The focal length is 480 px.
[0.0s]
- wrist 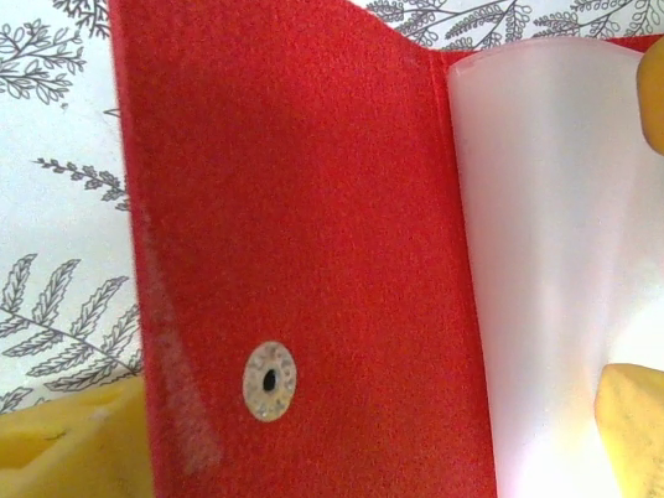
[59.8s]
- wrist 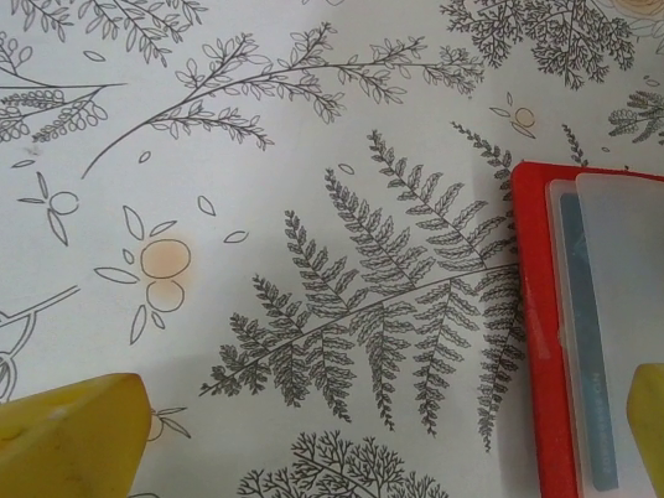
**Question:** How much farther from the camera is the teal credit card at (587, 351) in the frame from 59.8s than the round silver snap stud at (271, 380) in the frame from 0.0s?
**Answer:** 0.091 m

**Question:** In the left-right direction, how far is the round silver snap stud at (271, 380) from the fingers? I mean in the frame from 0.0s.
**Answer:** left: 0.013 m

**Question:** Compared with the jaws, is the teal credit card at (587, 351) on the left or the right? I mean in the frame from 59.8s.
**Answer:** right

